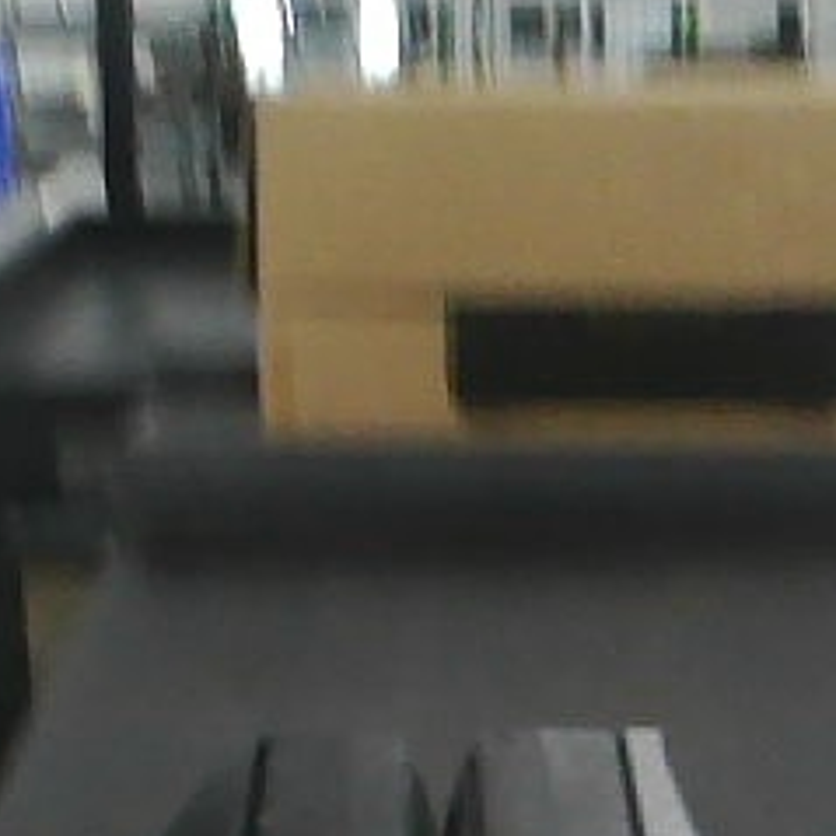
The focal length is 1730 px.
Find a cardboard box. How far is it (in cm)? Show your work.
Position in the image: (694, 222)
Opposite edges: (655, 85), (655, 438)
Span in the image = 438 - 85 = 353 px
Real span ≈ 21.0 cm
Distance = focal length · real span / span in the image = 1730 · 21.0 / 353 = 102.9 cm
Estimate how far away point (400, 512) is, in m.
1.021
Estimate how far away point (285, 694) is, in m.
0.886
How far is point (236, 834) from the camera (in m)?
0.091
